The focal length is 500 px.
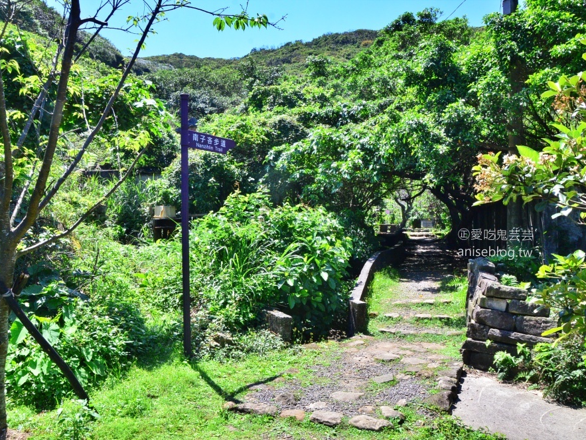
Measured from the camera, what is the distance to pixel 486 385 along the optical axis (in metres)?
5.33

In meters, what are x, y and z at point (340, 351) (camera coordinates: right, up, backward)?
(0.59, -1.65, -6.33)

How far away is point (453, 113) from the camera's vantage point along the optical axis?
35.3ft

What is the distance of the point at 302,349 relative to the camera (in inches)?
246

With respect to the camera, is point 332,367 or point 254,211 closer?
point 332,367

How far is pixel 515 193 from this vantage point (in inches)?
118

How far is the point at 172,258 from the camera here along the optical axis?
781cm

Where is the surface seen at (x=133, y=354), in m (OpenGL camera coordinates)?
(-1.72, -1.45, -5.42)

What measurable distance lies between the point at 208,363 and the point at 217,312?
97cm

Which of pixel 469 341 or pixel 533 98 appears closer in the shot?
pixel 469 341

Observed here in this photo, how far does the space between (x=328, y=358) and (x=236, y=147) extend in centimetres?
939

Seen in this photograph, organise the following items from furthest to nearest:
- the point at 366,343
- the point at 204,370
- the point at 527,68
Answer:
the point at 527,68 > the point at 366,343 > the point at 204,370

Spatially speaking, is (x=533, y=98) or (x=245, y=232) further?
(x=533, y=98)

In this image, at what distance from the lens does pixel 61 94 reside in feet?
10.2

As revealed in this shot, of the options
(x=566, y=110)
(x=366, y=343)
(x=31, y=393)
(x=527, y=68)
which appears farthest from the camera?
(x=527, y=68)

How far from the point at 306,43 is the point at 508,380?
213ft

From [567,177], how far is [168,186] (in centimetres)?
1192

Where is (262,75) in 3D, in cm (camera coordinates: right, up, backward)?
(-180, 853, -2976)

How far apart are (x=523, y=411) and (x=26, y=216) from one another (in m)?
4.41

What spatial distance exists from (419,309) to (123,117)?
589 centimetres

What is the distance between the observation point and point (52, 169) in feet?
20.7

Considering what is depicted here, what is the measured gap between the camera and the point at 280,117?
584 inches

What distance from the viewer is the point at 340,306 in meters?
7.77
